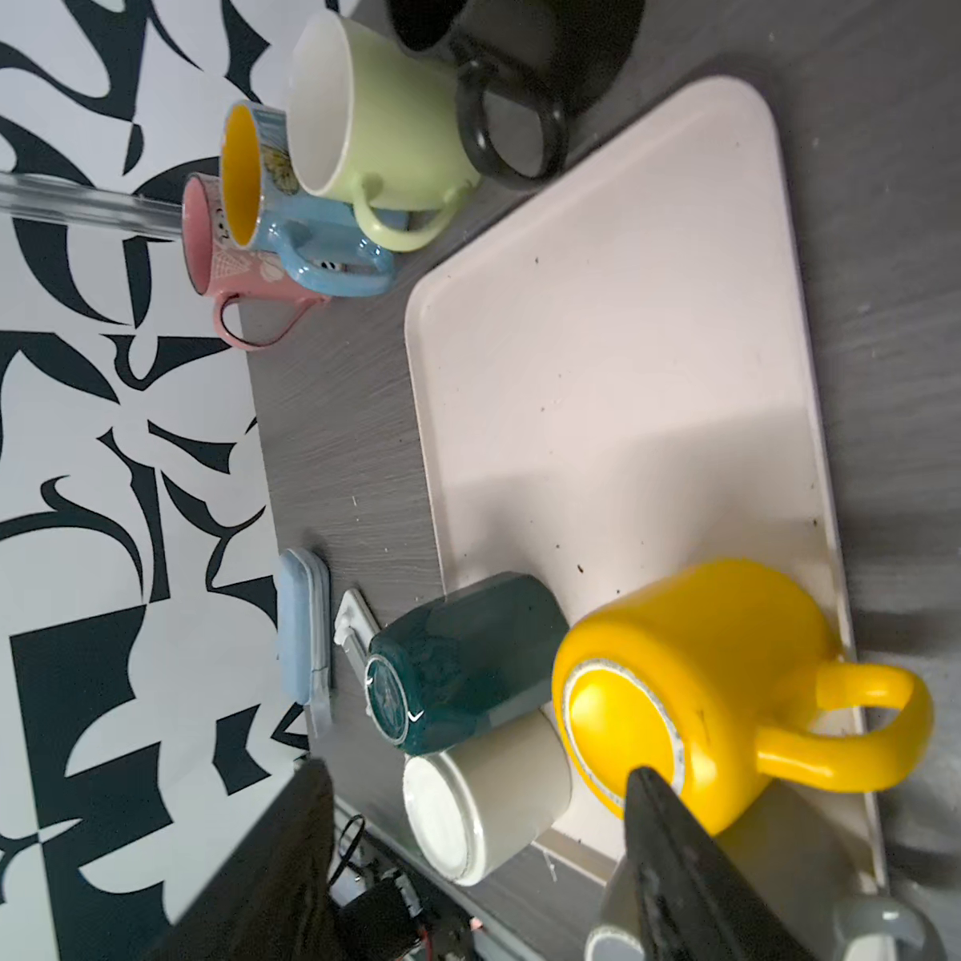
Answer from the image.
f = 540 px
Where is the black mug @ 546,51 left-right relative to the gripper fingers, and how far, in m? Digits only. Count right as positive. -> +0.035
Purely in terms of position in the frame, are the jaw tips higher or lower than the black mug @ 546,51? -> lower
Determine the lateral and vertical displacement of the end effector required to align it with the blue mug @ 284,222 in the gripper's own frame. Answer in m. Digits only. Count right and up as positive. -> [-0.123, +0.073]
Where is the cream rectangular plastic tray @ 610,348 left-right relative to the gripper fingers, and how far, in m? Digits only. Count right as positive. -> +0.075
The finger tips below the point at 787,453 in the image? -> yes
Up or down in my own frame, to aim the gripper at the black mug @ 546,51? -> up
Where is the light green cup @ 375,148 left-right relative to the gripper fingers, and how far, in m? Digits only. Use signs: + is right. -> -0.051
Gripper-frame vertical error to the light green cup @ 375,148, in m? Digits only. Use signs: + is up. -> +0.109
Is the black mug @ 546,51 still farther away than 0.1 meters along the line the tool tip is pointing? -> yes
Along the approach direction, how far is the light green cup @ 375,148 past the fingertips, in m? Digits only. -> 0.275
